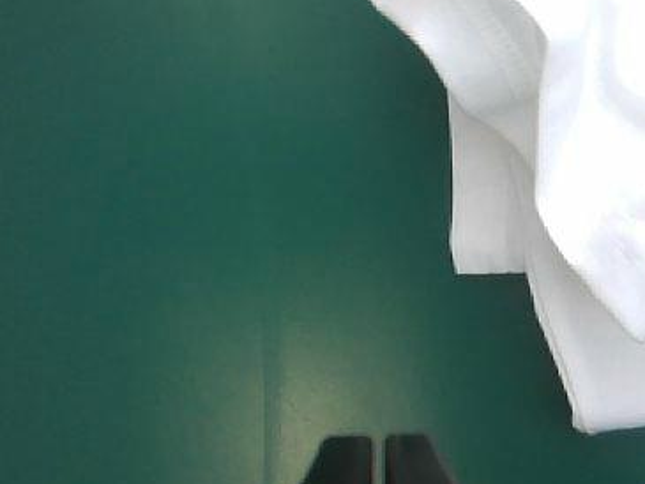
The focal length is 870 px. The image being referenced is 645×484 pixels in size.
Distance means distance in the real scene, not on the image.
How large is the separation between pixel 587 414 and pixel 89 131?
0.754 feet

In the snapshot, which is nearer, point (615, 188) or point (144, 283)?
point (615, 188)

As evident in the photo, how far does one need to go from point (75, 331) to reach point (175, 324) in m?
0.047

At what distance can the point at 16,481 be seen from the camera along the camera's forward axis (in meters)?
0.378

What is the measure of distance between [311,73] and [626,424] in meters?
0.175

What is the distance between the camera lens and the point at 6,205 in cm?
38.6

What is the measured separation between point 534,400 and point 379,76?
133 mm

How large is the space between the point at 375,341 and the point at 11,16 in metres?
0.213

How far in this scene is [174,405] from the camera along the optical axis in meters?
0.355

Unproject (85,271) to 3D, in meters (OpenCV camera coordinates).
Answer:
(-0.098, 0.012, 0.372)

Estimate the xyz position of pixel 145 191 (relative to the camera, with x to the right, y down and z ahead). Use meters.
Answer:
(-0.072, -0.021, 0.364)

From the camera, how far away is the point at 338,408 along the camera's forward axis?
33.1 cm

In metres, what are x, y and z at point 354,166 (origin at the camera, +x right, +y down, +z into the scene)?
(0.012, -0.029, 0.334)

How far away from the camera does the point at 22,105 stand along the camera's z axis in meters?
0.386

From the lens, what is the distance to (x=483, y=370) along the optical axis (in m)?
0.313

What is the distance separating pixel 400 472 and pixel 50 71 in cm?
32.2

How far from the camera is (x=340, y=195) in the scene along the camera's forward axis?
0.335 m

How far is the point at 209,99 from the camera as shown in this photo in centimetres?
35.6

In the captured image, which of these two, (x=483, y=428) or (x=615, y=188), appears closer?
(x=615, y=188)

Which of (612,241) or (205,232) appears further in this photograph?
(205,232)

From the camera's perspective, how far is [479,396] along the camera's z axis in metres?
0.313
